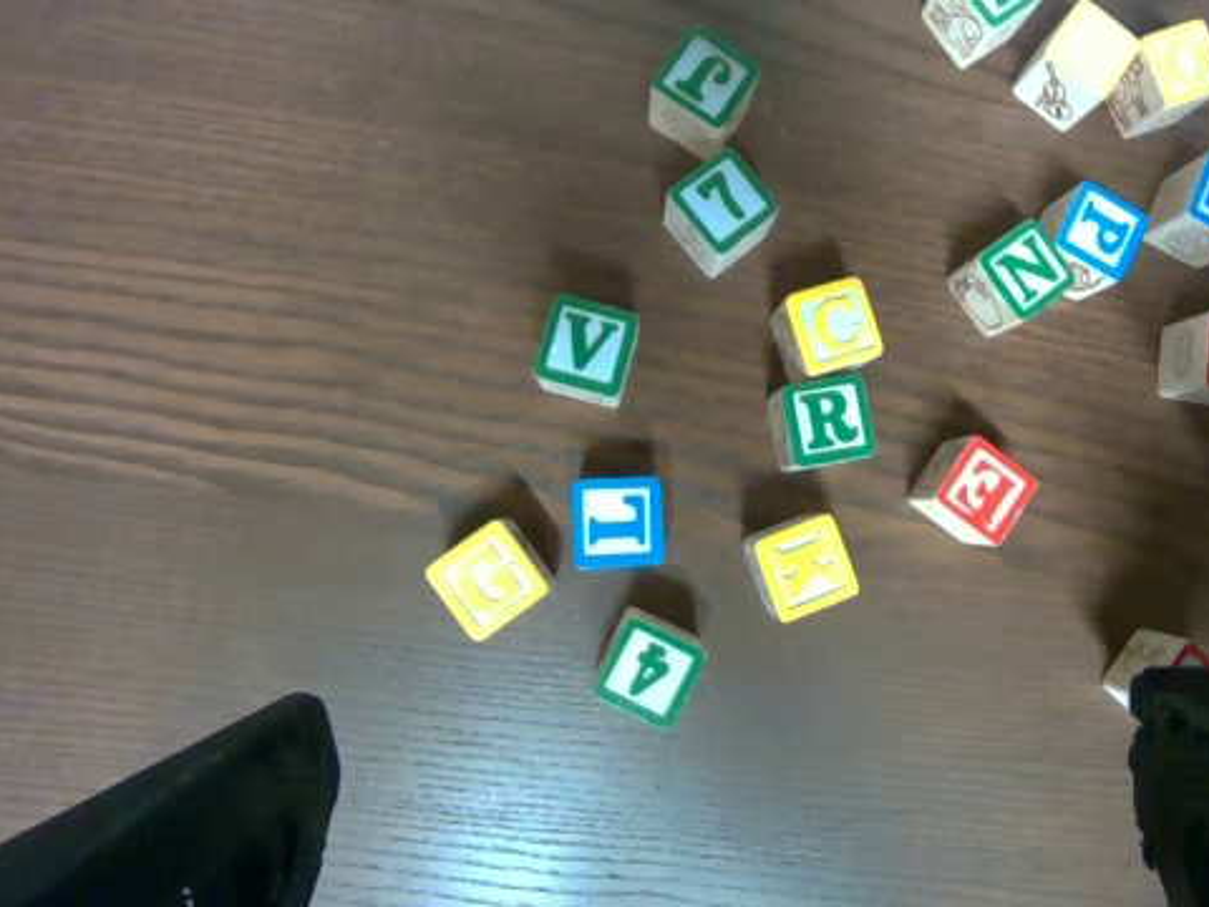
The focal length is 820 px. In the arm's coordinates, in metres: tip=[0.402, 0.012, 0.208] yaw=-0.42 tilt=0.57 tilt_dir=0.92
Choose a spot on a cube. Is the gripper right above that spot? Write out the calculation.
Cube: pixel (487, 575)
Spot straight below the gripper: (644, 607)
Error right in the image: about -0.052 m
Error up in the image: about 0.011 m
Image right, in the arm's axes = (cos(yaw), sin(yaw)) = (cos(-0.42), sin(-0.42)) = (0.913, -0.408)
Image up, in the arm's axes = (-sin(yaw), cos(yaw)) = (0.408, 0.913)
Move = error right * image right + error up * image up = -0.052 * (0.913, -0.408) + 0.011 * (0.408, 0.913) = (-0.043, 0.031) m
Target = tip + move = (0.402, 0.012) + (-0.043, 0.031) = (0.359, 0.043) m
Distance to move = sqrt((-0.043)^2 + 0.031^2) = 0.053 m
Lined up (within 0.02 m)? 0.053 >= 0.02, so no
